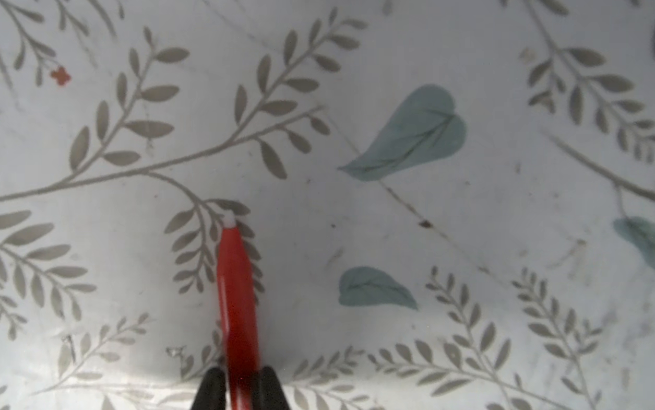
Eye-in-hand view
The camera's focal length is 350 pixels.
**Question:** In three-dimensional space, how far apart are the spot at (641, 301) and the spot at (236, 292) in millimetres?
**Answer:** 116

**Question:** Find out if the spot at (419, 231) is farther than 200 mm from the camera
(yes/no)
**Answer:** no

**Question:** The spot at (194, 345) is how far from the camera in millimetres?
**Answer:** 92

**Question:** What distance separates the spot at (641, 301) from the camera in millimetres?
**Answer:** 126

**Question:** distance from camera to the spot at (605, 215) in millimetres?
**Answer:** 116

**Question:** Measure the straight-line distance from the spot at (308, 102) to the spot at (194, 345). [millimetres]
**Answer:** 67

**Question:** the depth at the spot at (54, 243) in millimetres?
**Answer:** 75

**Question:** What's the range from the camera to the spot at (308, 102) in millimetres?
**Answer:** 86

